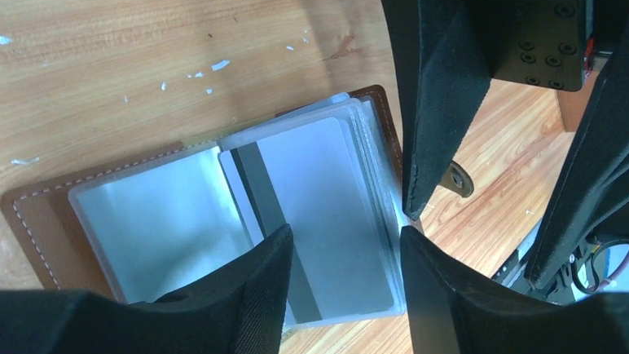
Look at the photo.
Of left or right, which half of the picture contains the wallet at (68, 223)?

Left.

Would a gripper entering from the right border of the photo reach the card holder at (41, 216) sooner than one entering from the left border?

No.

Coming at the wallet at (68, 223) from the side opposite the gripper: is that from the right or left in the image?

Left.

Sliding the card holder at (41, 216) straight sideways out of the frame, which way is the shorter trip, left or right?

Left.

